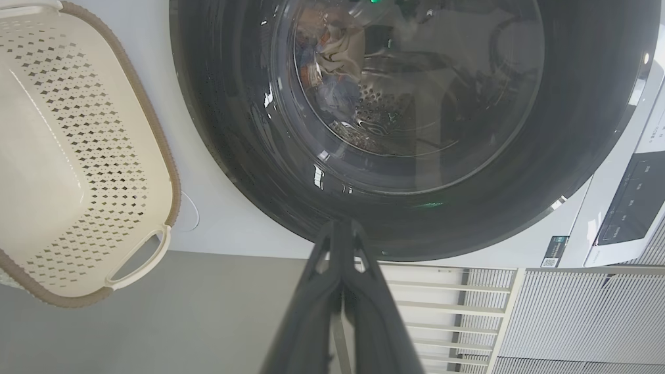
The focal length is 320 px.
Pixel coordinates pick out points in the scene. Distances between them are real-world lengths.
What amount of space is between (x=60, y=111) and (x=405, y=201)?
0.466 m

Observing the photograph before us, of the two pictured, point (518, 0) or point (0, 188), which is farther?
point (0, 188)

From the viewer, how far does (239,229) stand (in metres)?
0.531

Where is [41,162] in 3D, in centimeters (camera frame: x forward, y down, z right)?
(42.9, -3.2, -38.4)

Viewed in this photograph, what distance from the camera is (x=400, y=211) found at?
414 millimetres

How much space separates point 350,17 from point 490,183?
0.244m

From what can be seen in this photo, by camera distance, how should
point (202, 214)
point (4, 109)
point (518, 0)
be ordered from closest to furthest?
point (518, 0), point (4, 109), point (202, 214)

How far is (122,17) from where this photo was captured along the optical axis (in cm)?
36.5

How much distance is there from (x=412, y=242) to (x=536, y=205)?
0.489 ft

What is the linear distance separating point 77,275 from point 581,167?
0.571 metres

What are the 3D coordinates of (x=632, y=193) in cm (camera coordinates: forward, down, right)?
(35.9, 0.9, 36.3)

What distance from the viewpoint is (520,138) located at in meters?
0.332

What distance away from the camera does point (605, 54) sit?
0.255m

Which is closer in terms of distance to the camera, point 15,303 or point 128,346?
point 15,303

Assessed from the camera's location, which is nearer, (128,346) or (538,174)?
(538,174)

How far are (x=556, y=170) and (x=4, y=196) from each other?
24.94 inches

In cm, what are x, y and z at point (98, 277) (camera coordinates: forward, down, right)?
(38.7, 10.6, -27.2)

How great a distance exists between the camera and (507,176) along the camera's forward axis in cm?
35.0

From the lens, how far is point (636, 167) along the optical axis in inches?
13.37

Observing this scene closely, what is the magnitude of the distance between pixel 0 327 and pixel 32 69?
30.8 centimetres

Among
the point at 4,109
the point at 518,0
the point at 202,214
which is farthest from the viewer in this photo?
the point at 202,214

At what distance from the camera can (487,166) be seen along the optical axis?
0.363 meters

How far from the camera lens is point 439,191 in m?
0.397
